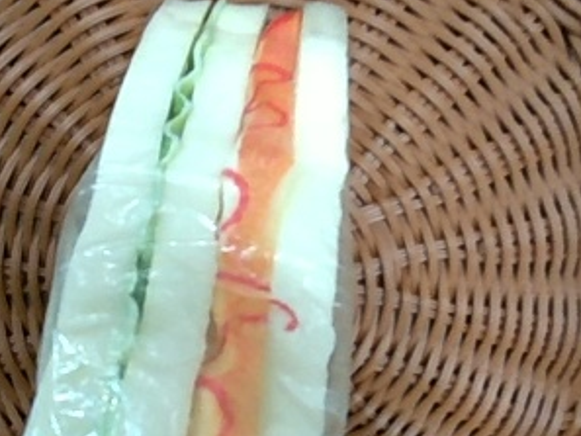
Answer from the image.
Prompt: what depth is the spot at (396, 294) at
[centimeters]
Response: About 22.4 cm.

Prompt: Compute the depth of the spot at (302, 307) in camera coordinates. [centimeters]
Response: The depth is 14.1 cm.

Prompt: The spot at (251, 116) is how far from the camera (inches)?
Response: That's 6.5 in.

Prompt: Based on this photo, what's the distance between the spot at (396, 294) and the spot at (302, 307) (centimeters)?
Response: Just about 8.8 cm.

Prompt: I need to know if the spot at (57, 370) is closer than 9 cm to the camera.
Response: no

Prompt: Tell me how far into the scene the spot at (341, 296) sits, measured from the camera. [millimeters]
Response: It's 148 mm away.

